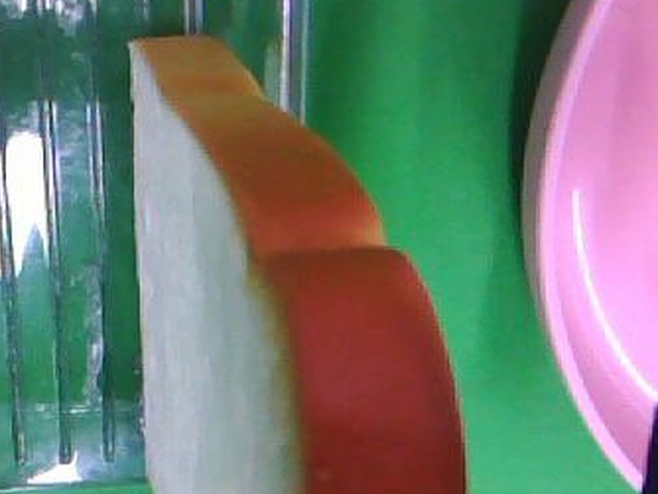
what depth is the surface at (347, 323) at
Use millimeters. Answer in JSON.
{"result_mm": 105}

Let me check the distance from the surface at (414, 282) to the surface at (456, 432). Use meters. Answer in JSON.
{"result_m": 0.017}

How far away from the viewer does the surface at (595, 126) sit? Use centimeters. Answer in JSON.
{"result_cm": 22.6}

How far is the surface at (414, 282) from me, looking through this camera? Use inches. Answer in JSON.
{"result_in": 4.4}

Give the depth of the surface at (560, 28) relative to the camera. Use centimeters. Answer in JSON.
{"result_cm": 21.0}

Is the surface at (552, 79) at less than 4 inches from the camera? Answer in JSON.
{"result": false}

